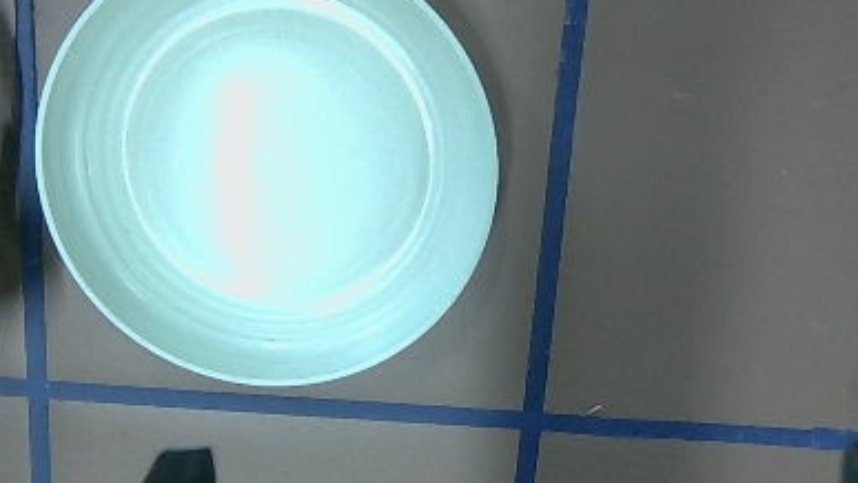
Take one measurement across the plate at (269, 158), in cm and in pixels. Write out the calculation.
Physical size ≈ 19.6 cm
Edge pixels: (36, 159), (495, 159)
Size in the image = 495 − 36 = 459 px
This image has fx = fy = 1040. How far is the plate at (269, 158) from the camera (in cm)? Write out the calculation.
Distance = focal length × physical size ÷ size in the image = 1040 × 19.6 ÷ 459 = 44.4 cm
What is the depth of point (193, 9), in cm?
43.7
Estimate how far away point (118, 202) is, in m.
0.460
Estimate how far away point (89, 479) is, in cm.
51.2
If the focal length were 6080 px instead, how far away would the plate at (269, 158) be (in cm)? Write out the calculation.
Distance = focal length × physical size ÷ size in the image = 6080 × 19.6 ÷ 459 = 259.6 cm
